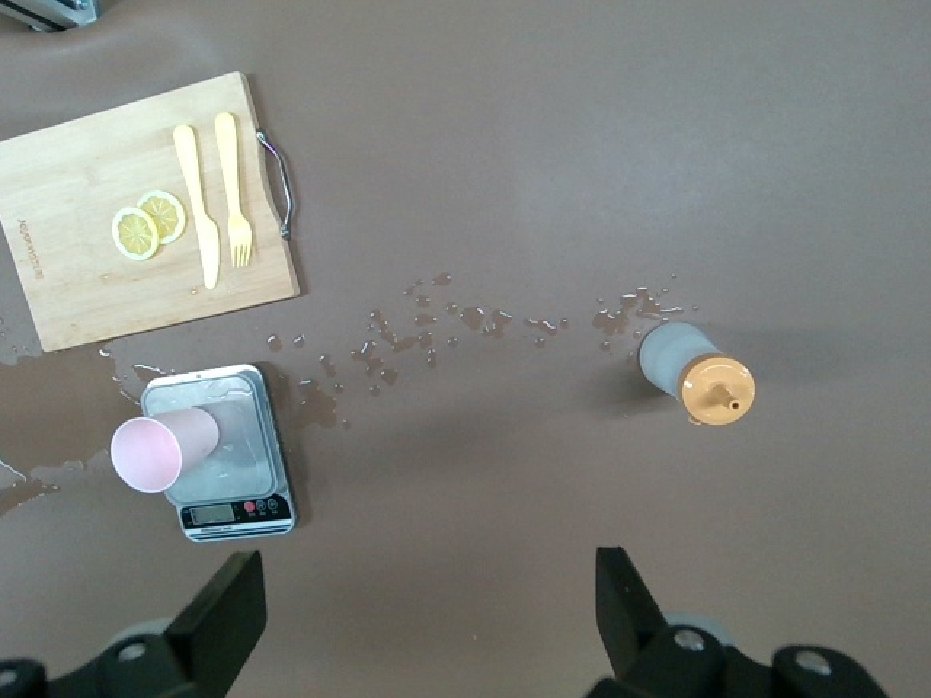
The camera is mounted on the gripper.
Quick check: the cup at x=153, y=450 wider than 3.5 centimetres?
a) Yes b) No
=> a) Yes
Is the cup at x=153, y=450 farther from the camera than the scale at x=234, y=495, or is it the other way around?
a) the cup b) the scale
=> b) the scale
